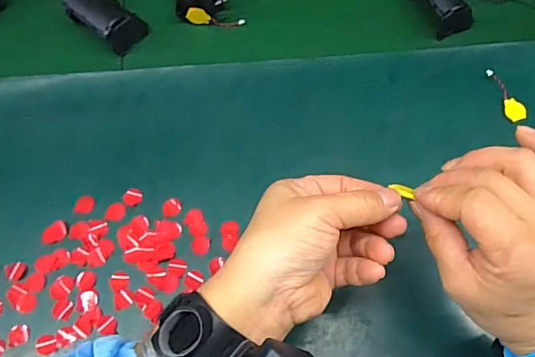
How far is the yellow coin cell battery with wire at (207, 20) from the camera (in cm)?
48.3
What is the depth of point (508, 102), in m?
0.453
